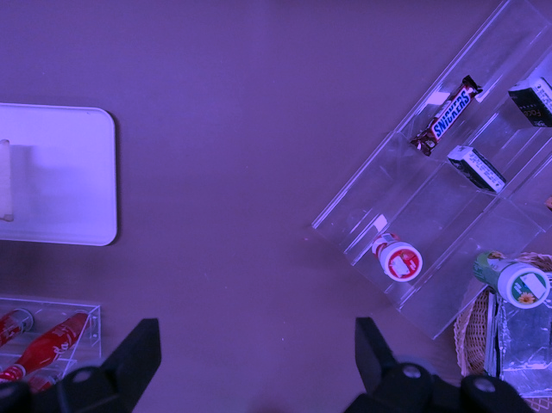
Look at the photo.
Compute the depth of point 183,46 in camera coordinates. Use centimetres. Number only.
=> 59.1
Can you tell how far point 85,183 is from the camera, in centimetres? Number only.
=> 63.7
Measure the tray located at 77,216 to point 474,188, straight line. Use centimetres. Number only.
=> 72.2
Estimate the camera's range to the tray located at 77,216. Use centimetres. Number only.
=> 64.6
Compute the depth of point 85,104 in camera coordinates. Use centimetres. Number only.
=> 61.7
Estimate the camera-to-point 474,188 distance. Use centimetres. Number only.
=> 60.0
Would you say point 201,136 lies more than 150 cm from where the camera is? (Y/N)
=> N.
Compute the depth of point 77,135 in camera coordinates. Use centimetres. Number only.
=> 62.4
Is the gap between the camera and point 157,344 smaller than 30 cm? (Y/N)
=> Y.
